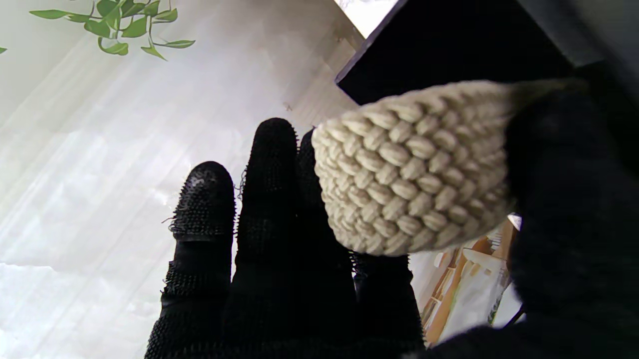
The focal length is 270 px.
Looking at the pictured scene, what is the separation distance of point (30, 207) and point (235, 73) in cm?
33.4

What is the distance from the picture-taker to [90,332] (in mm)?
401

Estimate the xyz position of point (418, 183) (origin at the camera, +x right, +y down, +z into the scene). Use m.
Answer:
(0.027, 0.000, 0.070)

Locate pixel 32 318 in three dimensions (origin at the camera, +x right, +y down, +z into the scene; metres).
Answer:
(-0.386, 0.188, 0.366)

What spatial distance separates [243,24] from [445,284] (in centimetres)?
96.0

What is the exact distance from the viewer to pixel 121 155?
38.6 centimetres

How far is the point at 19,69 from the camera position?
0.33 meters

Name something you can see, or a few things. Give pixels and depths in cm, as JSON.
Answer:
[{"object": "rolled belt", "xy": [414, 170], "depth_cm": 6.9}]

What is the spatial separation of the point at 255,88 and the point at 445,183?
1.439ft

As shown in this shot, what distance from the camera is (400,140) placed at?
0.07m

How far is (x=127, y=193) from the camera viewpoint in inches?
15.63

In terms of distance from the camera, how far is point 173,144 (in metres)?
0.41

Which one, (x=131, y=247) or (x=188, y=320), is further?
(x=131, y=247)

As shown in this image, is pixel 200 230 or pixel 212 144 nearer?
pixel 200 230

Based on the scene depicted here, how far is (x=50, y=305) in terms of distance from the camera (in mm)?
374

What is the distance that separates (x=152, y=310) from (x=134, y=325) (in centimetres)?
3.3

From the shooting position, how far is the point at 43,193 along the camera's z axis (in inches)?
13.90

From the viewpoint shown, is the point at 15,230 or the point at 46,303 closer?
the point at 15,230
